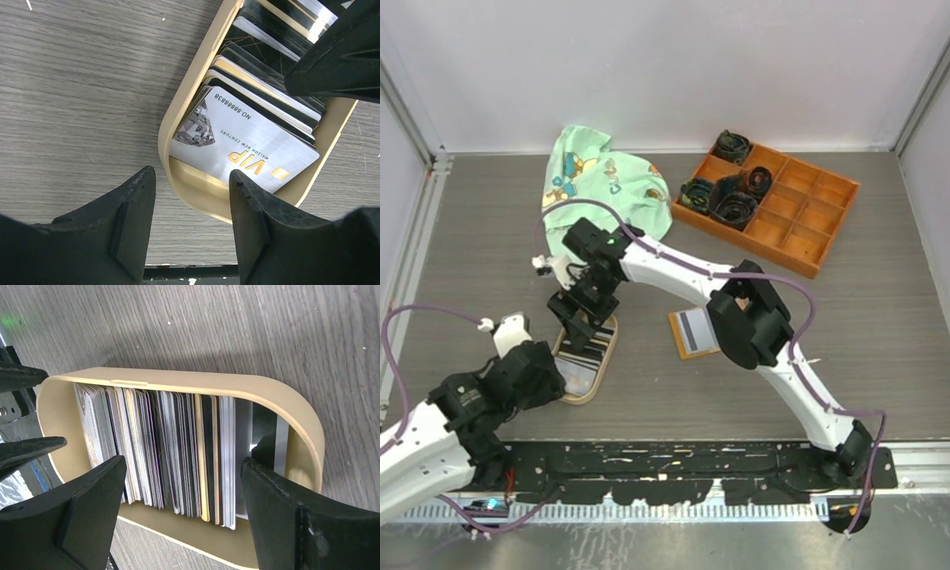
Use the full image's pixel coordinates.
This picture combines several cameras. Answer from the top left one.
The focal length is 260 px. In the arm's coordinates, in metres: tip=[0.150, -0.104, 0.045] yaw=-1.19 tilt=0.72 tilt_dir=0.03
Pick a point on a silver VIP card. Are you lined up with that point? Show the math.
Silver VIP card: pixel (240, 145)
Going straight down, the gripper lands at: (184, 166)
Offset right in the picture ≈ 0.031 m
Offset up in the picture ≈ 0.016 m
Picture right, in the arm's axes = (cos(yaw), sin(yaw)) = (cos(-1.19), sin(-1.19)) = (0.372, -0.928)
Picture up, in the arm's axes = (-sin(yaw), cos(yaw)) = (0.928, 0.372)
Move = offset right × picture right + offset up × picture up = 0.031 × (0.372, -0.928) + 0.016 × (0.928, 0.372) = (0.026, -0.023) m
Goal = tip + move = (0.150, -0.104) + (0.026, -0.023) = (0.176, -0.127) m
Length of the move = √(0.026² + (-0.023)²) = 0.035 m
Lined up (within 0.02 m)? 0.035 ≥ 0.02, so no
